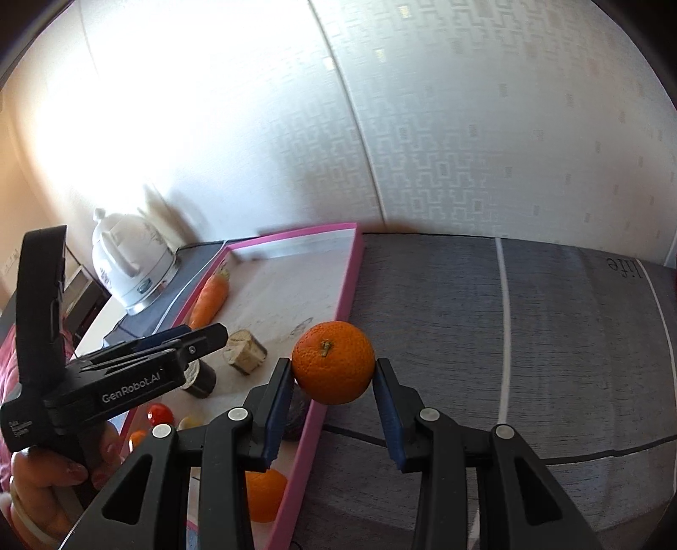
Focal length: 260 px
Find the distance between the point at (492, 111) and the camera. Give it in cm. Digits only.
13.9
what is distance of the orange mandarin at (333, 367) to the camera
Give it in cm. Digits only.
10.2
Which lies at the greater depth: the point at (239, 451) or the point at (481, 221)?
point at (481, 221)
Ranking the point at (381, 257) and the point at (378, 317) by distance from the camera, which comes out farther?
point at (381, 257)
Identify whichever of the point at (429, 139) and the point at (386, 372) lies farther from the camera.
point at (429, 139)
